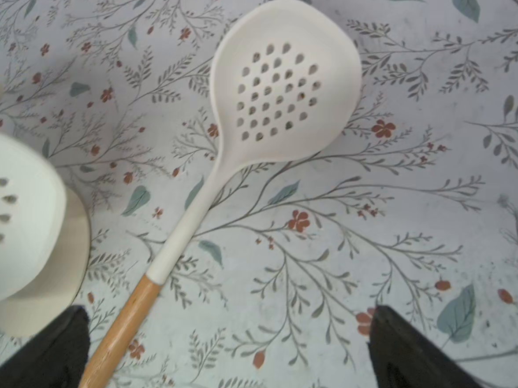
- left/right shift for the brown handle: Left: 94mm
